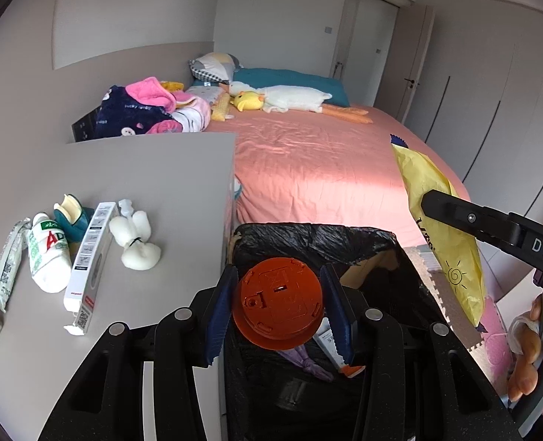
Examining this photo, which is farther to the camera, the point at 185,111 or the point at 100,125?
the point at 185,111

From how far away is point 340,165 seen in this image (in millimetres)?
1018

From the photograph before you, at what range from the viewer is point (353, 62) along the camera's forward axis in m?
3.27

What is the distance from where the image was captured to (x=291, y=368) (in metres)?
0.40

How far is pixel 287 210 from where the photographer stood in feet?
3.23

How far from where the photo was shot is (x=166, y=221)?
0.27m

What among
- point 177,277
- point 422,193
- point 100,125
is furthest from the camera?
point 100,125

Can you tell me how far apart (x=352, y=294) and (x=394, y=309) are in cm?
39.4

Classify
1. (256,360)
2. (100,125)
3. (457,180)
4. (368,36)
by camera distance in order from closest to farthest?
(256,360), (100,125), (457,180), (368,36)

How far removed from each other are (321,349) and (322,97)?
1.63 metres

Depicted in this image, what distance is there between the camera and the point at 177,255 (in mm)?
236

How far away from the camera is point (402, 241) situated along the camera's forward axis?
1.19 m

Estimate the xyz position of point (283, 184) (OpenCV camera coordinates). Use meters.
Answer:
(0.047, -0.143, 0.920)

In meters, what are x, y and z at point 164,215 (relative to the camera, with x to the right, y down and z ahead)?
(-0.138, -0.006, 0.275)

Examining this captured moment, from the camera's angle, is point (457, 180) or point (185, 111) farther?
point (457, 180)

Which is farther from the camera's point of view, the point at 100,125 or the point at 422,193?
the point at 100,125

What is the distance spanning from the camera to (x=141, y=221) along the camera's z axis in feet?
0.75

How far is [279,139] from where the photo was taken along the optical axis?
1.12m

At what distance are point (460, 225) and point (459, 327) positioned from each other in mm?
1394

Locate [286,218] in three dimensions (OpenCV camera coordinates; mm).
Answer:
(68, -8, 1015)

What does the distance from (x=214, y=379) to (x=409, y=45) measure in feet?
10.96

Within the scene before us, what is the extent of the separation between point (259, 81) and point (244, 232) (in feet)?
5.42

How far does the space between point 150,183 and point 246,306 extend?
306mm
